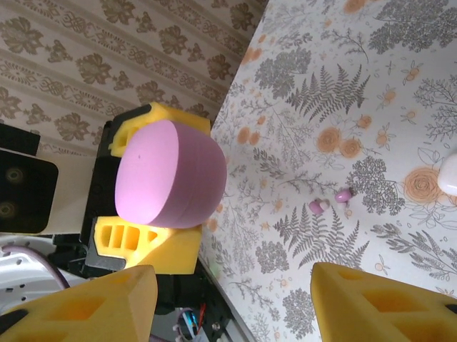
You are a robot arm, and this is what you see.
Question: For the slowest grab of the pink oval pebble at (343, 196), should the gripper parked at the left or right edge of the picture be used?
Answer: Left

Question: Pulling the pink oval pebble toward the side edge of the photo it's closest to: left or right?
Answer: Right

